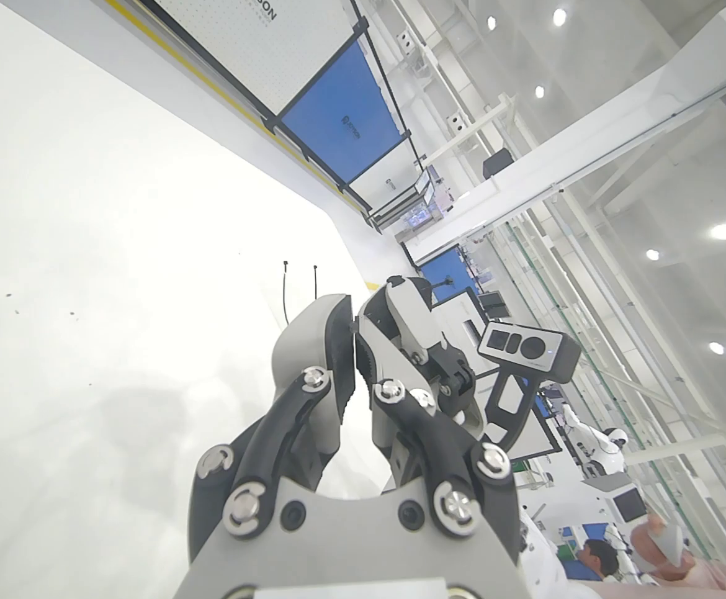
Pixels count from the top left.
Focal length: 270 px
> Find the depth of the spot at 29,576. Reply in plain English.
Around 0.11 m.
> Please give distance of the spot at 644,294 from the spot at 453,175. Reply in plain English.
Straight line: 2.77 m.
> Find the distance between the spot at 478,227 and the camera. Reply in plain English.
3.11 m, roughly.
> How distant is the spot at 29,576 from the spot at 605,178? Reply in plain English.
I'd say 4.62 m.
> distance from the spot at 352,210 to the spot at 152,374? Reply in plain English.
It comes to 2.53 m.
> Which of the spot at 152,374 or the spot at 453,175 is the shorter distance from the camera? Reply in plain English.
The spot at 152,374 sits closer.
